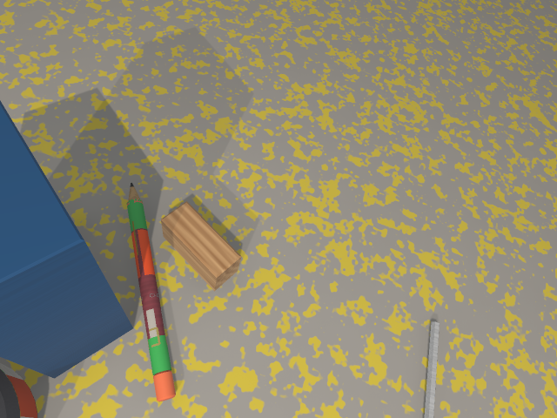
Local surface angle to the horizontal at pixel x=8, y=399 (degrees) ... 44°
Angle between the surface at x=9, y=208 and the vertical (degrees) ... 90°
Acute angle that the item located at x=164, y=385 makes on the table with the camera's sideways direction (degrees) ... 73°
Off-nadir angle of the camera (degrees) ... 31°
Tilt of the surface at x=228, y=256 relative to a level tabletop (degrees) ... 0°
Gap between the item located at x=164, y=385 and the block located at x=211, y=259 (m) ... 0.010 meters
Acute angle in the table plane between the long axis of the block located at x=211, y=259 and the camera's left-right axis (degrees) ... 44°
